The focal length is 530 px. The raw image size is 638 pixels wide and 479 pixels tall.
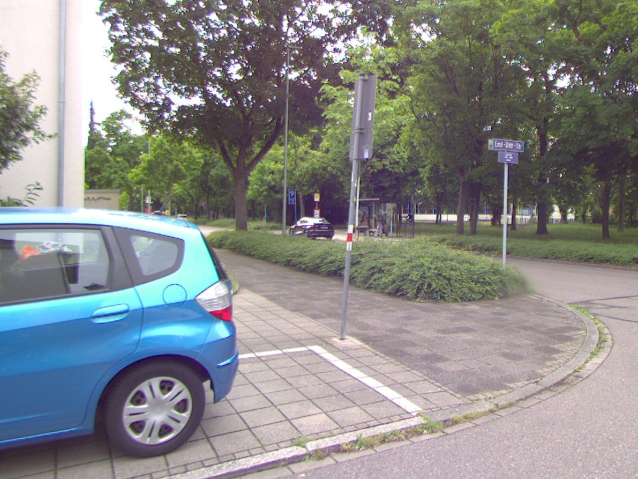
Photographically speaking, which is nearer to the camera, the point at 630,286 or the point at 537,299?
the point at 537,299

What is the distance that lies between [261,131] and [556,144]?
1427cm

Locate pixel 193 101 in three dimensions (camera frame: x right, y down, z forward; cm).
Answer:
(-569, -614, 2491)

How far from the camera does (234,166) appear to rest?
2477 centimetres

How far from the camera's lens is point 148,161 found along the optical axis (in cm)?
4532

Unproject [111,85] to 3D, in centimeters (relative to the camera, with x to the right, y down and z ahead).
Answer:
(-965, -703, 2592)

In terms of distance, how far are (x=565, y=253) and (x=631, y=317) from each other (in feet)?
37.5

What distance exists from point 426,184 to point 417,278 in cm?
2344

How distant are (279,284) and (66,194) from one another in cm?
479

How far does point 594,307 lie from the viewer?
27.9 ft

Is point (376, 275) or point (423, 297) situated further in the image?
point (376, 275)

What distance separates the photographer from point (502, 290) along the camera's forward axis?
392 inches

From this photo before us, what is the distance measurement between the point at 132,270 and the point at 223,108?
19999mm

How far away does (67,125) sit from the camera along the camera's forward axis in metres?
11.4

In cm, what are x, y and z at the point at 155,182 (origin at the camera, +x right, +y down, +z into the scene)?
(-1345, -461, 4582)

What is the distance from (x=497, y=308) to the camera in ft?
27.2

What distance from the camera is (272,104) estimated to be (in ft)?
76.1

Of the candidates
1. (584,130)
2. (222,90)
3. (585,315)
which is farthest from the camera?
(222,90)

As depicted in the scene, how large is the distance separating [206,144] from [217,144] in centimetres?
288

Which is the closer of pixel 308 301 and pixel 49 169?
pixel 308 301

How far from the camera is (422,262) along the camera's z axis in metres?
9.73

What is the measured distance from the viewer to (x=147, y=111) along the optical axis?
25.5 metres

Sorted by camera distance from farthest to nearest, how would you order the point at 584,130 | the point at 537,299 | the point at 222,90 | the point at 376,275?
the point at 222,90
the point at 584,130
the point at 376,275
the point at 537,299
